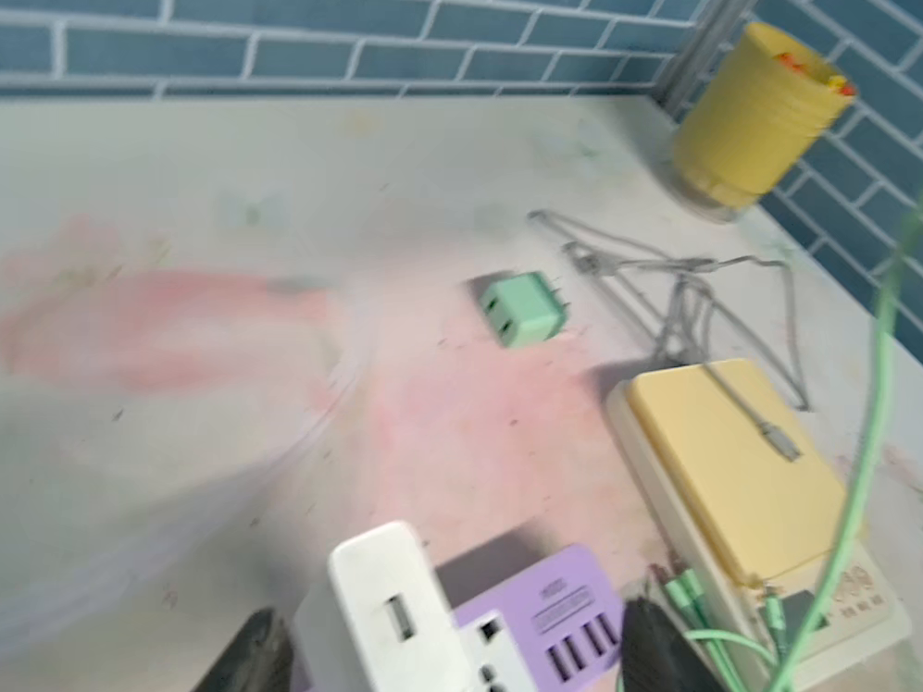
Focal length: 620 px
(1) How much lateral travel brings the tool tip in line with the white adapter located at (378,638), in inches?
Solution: left 0.9 in
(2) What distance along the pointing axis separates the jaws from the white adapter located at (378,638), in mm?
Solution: 55 mm
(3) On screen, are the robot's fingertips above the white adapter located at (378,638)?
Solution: yes
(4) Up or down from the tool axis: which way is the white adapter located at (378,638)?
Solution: down
